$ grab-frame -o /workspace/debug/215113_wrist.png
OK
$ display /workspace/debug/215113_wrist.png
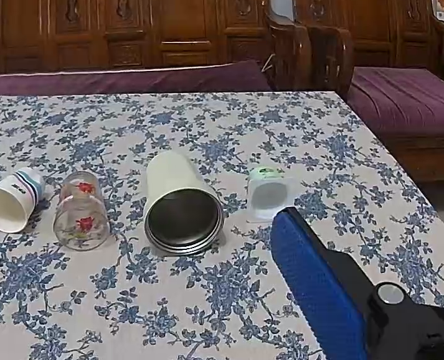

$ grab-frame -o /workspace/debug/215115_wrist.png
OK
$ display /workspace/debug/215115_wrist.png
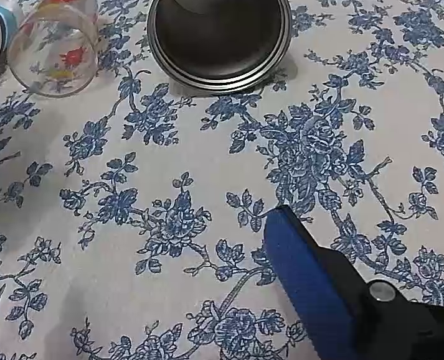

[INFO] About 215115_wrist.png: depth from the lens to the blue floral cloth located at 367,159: 21.0 cm
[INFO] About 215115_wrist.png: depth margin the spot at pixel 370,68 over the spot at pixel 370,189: 6.4 cm
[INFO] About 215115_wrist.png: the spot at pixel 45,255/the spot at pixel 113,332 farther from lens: the spot at pixel 45,255
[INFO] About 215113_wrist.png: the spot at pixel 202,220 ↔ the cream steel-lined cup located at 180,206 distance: 3.3 cm
